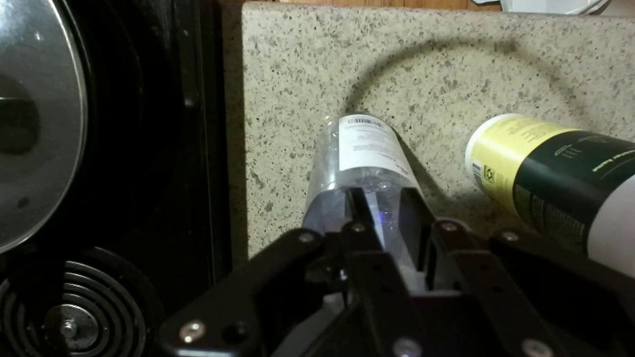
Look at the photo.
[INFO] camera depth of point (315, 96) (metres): 0.35
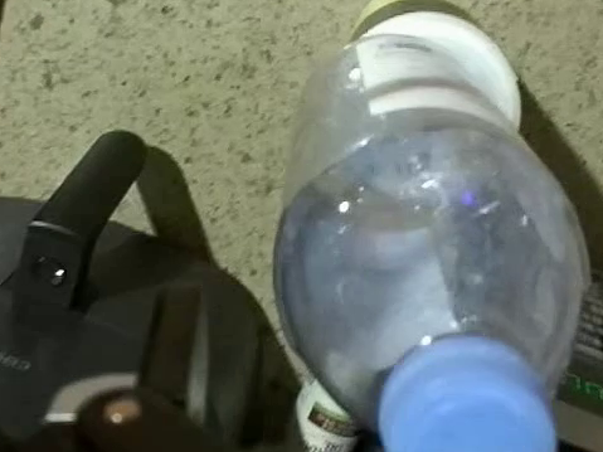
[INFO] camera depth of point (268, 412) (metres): 0.69
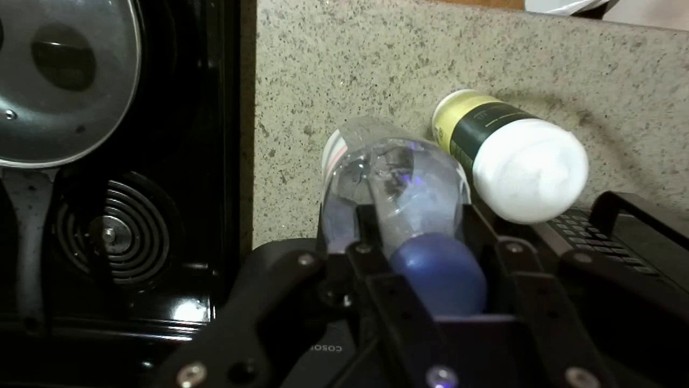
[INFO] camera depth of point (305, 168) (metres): 0.52
